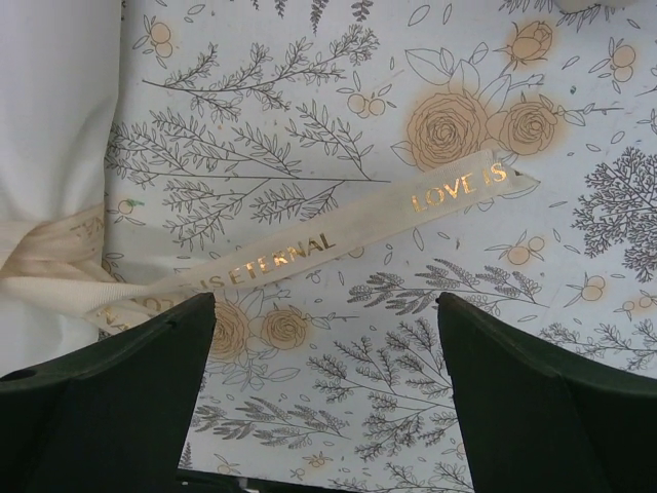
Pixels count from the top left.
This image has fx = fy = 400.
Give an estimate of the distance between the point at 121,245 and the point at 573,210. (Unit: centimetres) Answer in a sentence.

I get 25 centimeters.

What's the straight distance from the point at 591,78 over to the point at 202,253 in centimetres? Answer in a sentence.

They're about 22 centimeters apart.

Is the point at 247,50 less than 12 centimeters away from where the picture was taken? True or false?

False

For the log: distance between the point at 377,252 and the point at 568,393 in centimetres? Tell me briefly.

Roughly 16 centimeters in a straight line.

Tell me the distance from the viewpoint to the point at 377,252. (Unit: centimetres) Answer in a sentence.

It's 22 centimeters away.

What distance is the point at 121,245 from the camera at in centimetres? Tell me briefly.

Around 23 centimeters.

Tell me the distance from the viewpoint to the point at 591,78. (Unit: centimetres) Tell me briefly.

19 centimeters.

